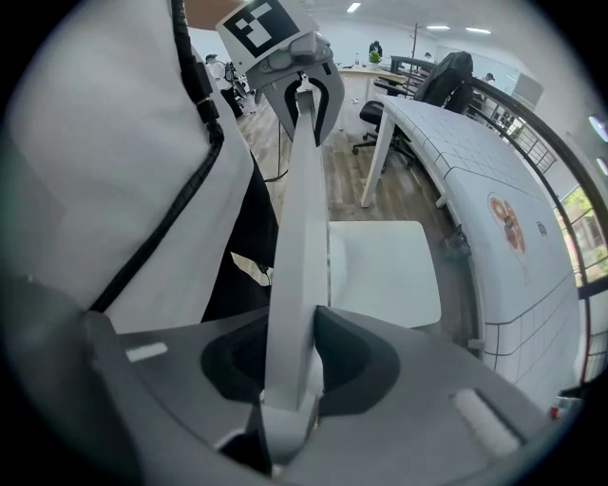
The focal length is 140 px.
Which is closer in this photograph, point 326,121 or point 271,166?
point 326,121

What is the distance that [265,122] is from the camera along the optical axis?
6.889 ft

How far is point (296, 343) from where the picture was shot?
0.211ft

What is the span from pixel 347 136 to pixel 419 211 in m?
1.292

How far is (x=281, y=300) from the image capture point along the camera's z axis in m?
0.071

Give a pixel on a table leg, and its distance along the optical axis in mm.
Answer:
(381, 156), 650 mm

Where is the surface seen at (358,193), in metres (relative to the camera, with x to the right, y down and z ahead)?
(0.454, -0.383, 1.134)

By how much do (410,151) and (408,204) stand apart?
84.6 centimetres

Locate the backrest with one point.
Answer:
(299, 237)

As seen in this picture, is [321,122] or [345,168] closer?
[321,122]

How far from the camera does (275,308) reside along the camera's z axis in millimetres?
70

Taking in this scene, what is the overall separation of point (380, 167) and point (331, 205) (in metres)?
0.478

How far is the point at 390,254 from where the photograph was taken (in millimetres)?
457

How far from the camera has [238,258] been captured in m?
1.022

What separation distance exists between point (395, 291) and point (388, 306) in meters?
0.054

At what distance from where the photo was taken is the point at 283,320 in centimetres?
6.8

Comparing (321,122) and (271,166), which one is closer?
(321,122)

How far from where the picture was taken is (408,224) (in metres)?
0.498

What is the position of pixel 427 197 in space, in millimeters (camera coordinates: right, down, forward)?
(1090, -364, 1026)
